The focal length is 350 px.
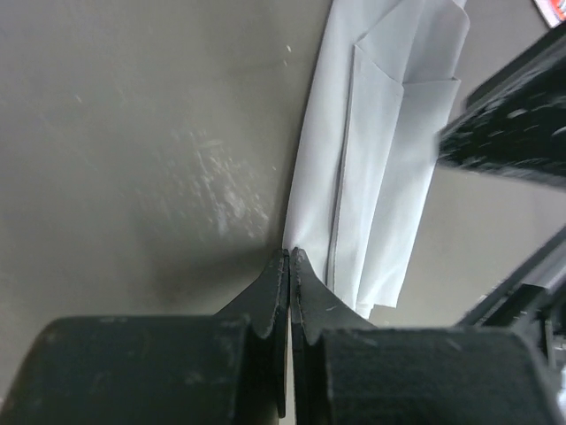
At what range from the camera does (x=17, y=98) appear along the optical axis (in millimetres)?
99

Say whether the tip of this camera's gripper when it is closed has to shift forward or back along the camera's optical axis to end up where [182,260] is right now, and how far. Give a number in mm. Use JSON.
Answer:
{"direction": "back", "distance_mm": 20}

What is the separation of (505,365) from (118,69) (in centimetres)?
12.6

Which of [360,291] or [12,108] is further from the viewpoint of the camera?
[360,291]

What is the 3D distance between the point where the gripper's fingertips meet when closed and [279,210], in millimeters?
21

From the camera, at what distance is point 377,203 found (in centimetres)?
17.9

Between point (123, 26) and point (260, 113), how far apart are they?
55 millimetres

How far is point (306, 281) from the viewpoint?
0.342 feet

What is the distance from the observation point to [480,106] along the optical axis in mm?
102

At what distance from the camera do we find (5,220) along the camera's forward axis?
101 millimetres

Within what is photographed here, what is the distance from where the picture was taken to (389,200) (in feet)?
0.59

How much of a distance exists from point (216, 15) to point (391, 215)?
4.82 inches

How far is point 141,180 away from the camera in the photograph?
119 mm

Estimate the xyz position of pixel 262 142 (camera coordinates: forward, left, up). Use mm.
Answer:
(142, 10, 29)

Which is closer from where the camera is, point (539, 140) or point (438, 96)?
point (539, 140)

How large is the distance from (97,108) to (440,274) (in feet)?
0.66

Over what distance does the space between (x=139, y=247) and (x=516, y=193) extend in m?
0.26

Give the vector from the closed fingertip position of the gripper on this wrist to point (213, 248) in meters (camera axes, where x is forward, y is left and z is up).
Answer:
(-0.014, 0.030, 0.005)

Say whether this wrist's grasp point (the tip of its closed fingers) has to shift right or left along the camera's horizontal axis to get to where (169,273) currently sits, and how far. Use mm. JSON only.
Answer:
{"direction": "left", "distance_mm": 45}

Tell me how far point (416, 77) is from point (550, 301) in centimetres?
24.4

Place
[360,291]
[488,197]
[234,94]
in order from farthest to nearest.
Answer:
[488,197]
[360,291]
[234,94]

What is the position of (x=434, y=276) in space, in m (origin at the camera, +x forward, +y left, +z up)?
(0.212, -0.091, -0.039)

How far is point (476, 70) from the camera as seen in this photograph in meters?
0.21

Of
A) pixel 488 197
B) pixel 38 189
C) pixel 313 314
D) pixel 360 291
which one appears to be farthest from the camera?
pixel 488 197

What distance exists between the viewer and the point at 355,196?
16.7 cm

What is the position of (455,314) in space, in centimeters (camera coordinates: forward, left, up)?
(22.9, -11.2, -6.8)
